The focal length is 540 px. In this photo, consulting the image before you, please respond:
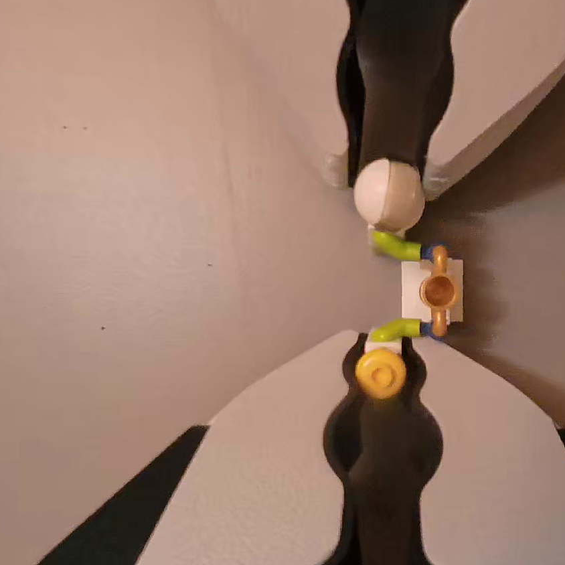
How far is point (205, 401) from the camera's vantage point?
0.15 m

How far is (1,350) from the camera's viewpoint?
0.541ft

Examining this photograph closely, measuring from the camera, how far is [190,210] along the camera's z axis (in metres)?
0.16

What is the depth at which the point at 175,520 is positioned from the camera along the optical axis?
0.07 metres

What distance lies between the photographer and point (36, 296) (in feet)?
0.54

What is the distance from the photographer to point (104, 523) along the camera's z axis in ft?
0.25

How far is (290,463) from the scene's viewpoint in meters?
0.08

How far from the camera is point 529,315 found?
0.443 feet

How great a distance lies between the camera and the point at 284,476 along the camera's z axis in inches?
3.19
